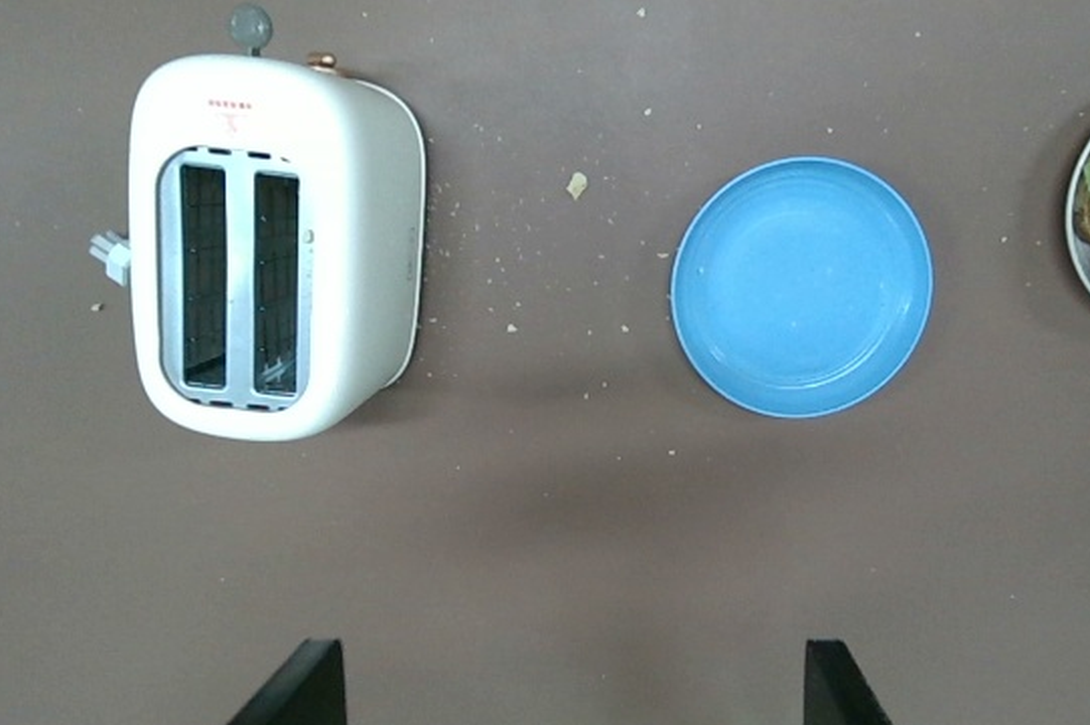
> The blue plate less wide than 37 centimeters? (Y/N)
Y
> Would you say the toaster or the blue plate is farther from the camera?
The blue plate
